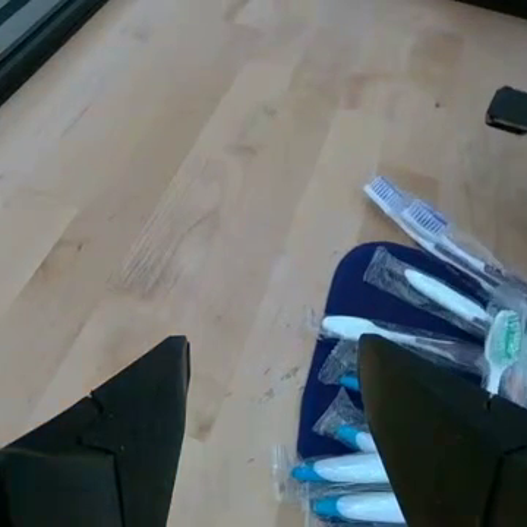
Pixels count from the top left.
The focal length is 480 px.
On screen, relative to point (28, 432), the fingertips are higher.
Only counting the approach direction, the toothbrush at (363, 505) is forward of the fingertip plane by 8.2 cm.
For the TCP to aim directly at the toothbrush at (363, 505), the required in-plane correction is 5.7 cm to the right and 13.4 cm down.
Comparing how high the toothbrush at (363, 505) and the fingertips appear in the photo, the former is lower.
